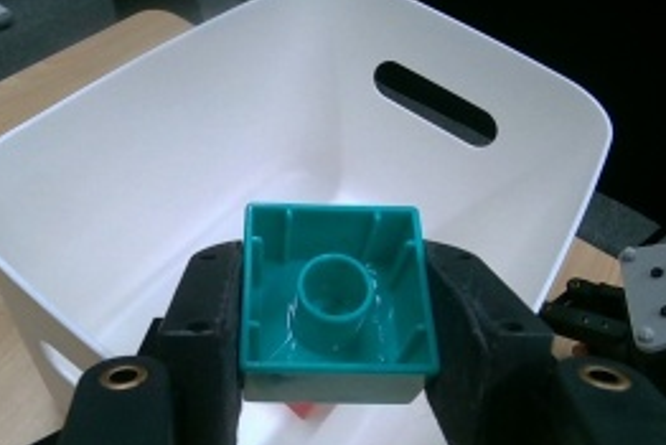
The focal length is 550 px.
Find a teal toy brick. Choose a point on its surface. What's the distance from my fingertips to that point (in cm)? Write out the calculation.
Where the fingertips would meet: at (322, 294), depth ≈ 11.4 cm
Teal toy brick: at (359, 280), depth ≈ 9.8 cm
Ahead = object depth - fingertip depth = 9.8 - 11.4 = -1.6 cm
Right of the fingertips ≈ 0.5 cm
Down from the fingertips ≈ -0.3 cm
Total distance = sqrt(ahead^2 + right^2 + down^2) = sqrt((-1.6)^2 + 0.5^2 + (-0.3)^2) = 1.7 cm
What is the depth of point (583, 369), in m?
0.07
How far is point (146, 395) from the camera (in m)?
0.07
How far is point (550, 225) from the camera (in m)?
0.26
